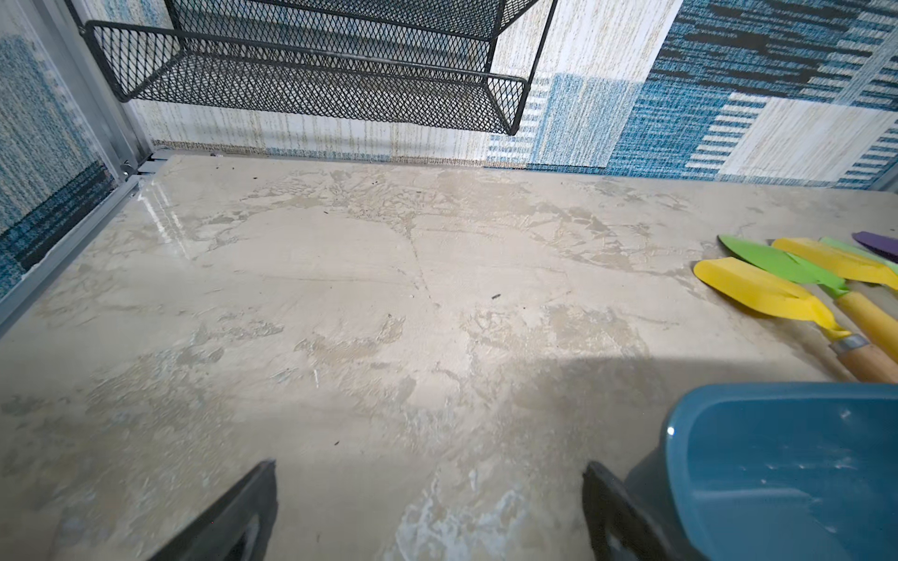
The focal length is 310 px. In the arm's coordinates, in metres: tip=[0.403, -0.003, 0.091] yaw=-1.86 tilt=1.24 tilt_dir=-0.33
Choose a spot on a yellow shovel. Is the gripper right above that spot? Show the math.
Yellow shovel: pixel (774, 297)
Where the gripper would land: (418, 506)
Error right in the image ≈ 0.291 m
Error up in the image ≈ 0.134 m
Image right, in the arm's axes = (cos(yaw), sin(yaw)) = (cos(-1.86), sin(-1.86)) = (-0.285, -0.958)
Image up, in the arm's axes = (-sin(yaw), cos(yaw)) = (0.958, -0.285)
Move = error right × image right + error up × image up = 0.291 × (-0.285, -0.958) + 0.134 × (0.958, -0.285) = (0.045, -0.317) m
Goal = tip + move = (0.403, -0.003) + (0.045, -0.317) = (0.448, -0.320) m
Distance to move = √(0.045² + (-0.317)²) = 0.320 m
Lined up (within 0.02 m)? 0.320 ≥ 0.02, so no
